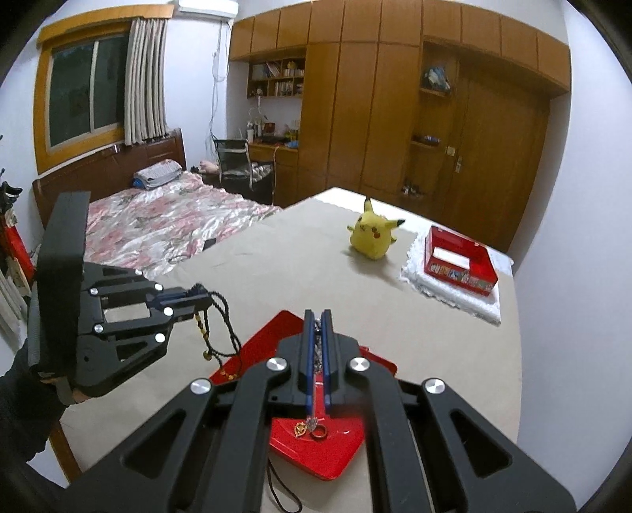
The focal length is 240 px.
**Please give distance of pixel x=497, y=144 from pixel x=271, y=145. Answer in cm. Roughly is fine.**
251 cm

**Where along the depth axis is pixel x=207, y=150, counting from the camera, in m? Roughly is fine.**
2.65 m

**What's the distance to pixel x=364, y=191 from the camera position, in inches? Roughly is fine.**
87 in

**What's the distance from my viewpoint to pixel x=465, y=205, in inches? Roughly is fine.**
88 in

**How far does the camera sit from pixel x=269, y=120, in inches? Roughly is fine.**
116 in

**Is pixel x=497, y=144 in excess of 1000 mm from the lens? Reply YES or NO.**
YES

